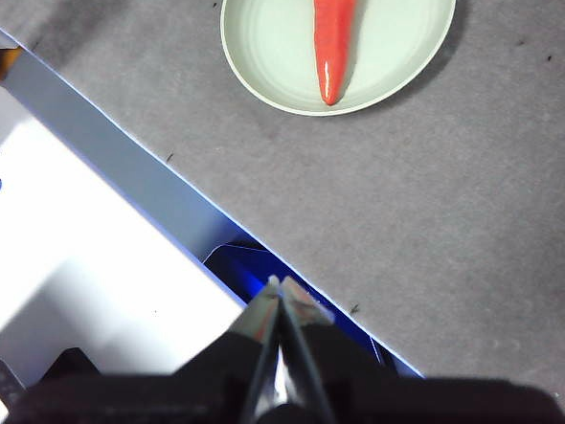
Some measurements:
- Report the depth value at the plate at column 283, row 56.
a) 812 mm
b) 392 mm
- b
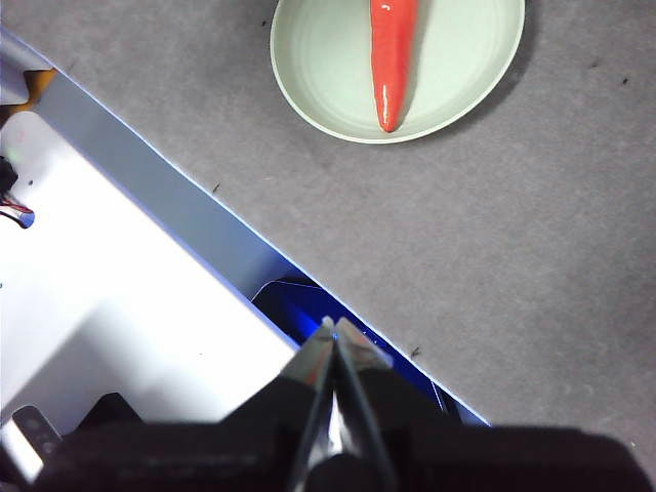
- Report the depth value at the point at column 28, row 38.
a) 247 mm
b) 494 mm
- b
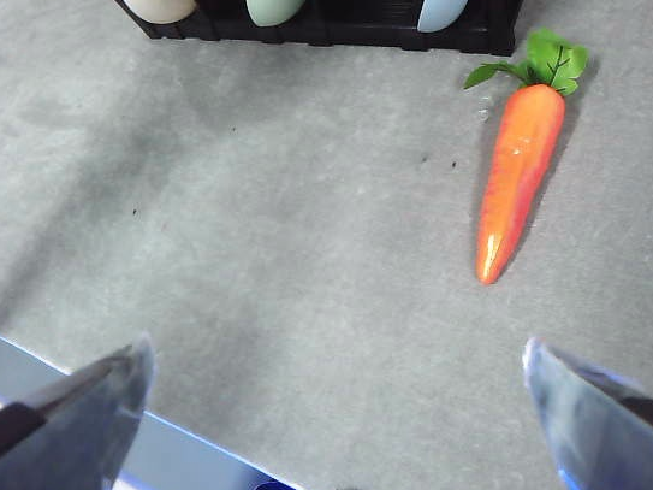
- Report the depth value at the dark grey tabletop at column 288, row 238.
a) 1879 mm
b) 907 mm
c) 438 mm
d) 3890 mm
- c
